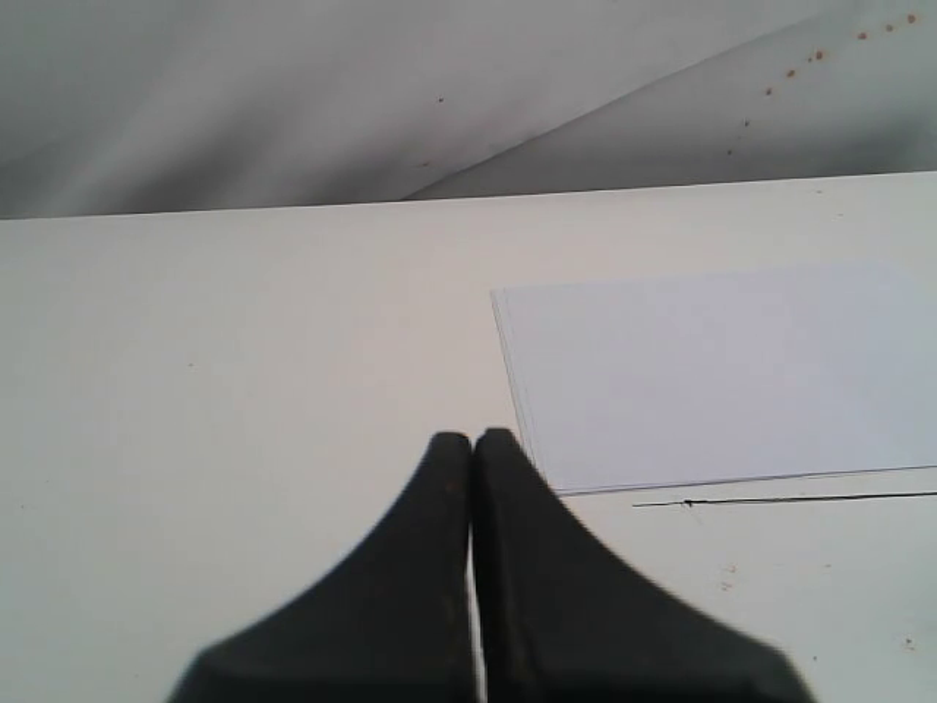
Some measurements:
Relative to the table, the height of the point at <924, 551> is 0.00 meters.
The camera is 0.28 meters above the table.
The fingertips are 0.19 meters off the table.
